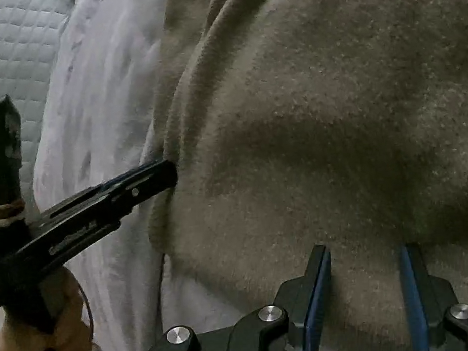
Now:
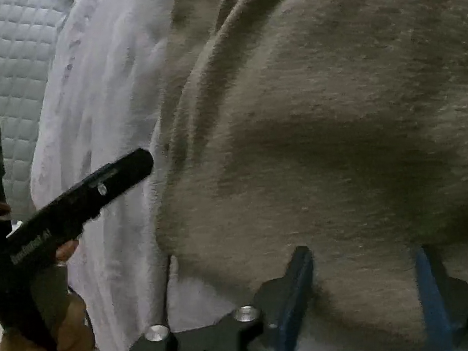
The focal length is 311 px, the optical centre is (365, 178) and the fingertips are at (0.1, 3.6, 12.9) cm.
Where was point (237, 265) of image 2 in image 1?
[226, 266]
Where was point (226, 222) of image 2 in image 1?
[216, 222]
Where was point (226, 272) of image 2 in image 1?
[216, 273]
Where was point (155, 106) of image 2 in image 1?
[150, 107]
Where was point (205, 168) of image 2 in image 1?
[196, 169]
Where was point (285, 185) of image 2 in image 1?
[271, 186]
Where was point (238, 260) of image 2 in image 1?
[227, 260]
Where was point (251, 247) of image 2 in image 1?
[239, 247]
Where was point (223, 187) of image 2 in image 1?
[212, 187]
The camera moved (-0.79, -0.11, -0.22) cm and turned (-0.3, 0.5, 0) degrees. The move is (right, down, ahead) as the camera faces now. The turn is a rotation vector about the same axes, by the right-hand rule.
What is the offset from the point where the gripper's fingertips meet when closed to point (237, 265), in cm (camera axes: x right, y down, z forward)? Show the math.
In image 1: (226, 266)
Lens distortion: too large to triangulate
Depth by eye ≈ 14.1 cm
Right of the camera ≈ -6.4 cm
Down from the camera ≈ 4.3 cm
Offset = (right, down, depth) - fingertips = (-6.4, 4.3, 14.1) - (0.1, 3.6, 12.9) = (-6.5, 0.7, 1.2) cm
Would closing now pinch that exact spot? no
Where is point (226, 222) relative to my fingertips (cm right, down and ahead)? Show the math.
In image 1: (216, 222)
Lens distortion: too large to triangulate
Depth by eye ≈ 14.9 cm
Right of the camera ≈ -7.2 cm
Down from the camera ≈ 2.3 cm
Offset = (right, down, depth) - fingertips = (-7.2, 2.3, 14.9) - (0.1, 3.6, 12.9) = (-7.3, -1.3, 2.0) cm
Would closing now pinch that exact spot? no
